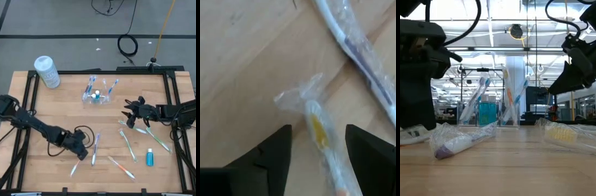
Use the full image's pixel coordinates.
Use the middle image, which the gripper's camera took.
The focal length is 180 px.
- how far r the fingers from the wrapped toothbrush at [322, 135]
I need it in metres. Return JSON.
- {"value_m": 0.009}
